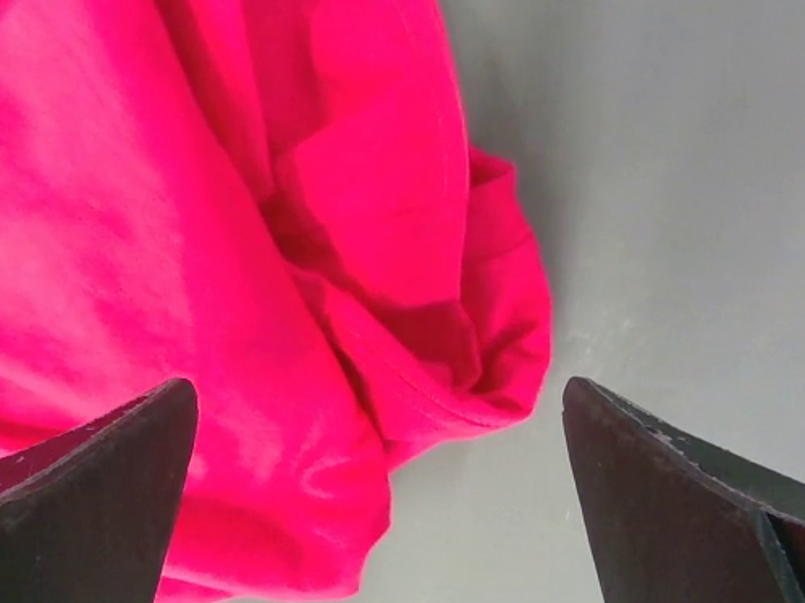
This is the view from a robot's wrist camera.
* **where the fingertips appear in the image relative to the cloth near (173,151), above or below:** Below
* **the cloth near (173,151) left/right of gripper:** Left
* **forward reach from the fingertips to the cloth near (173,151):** 5 cm
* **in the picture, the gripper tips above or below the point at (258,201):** Below
